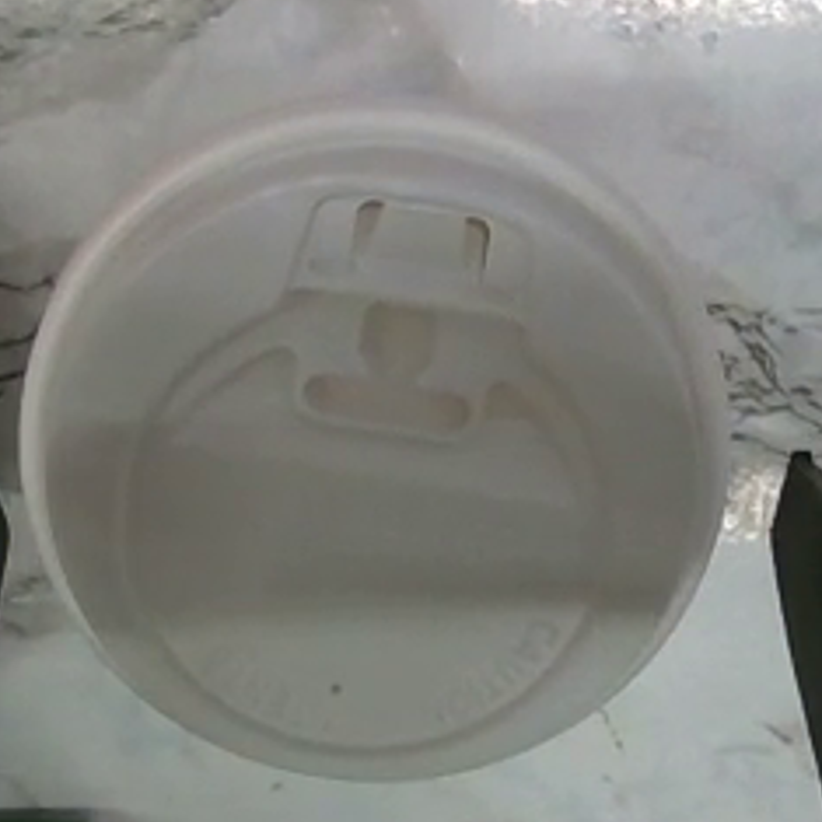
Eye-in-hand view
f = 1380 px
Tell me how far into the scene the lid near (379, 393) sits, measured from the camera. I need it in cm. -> about 16.0 centimetres
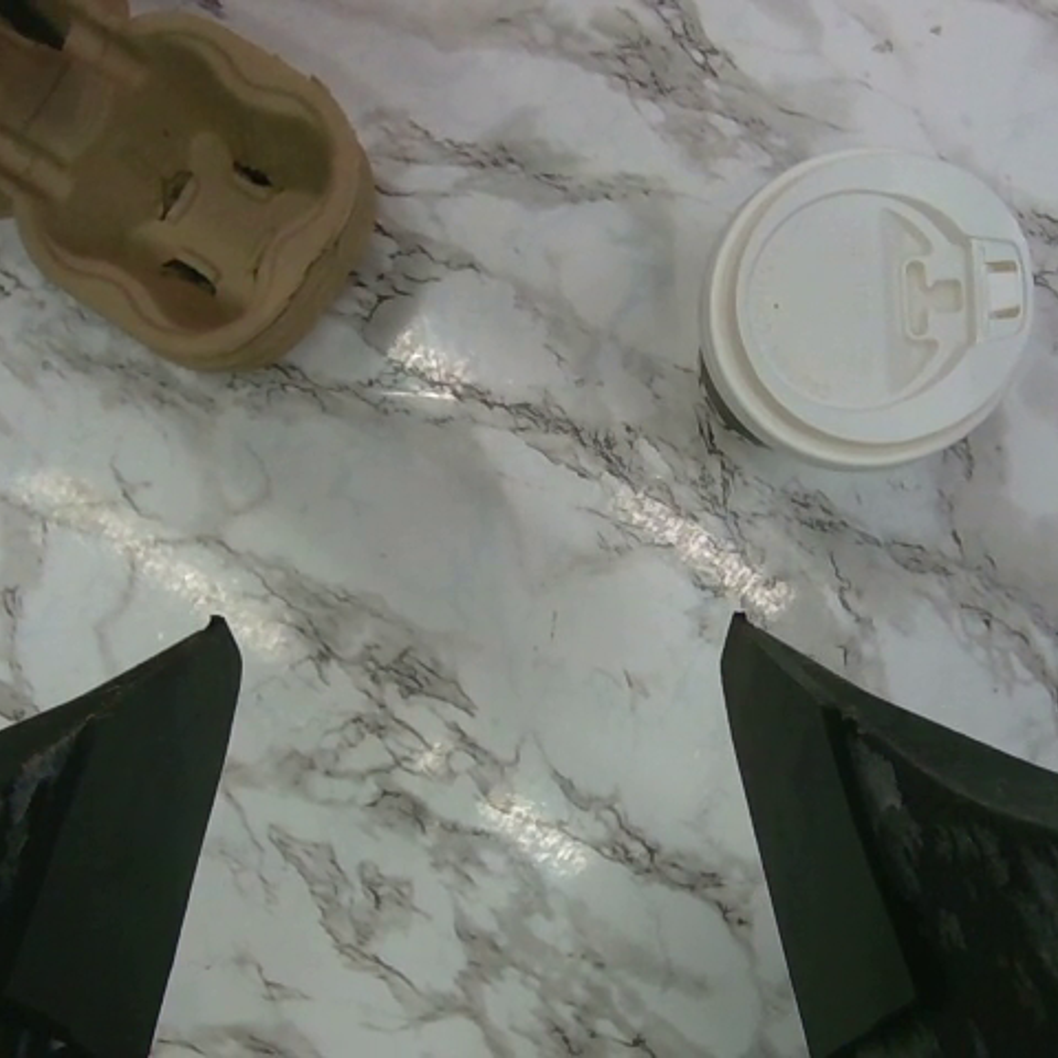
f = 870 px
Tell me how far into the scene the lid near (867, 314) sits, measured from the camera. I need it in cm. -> about 23.2 centimetres
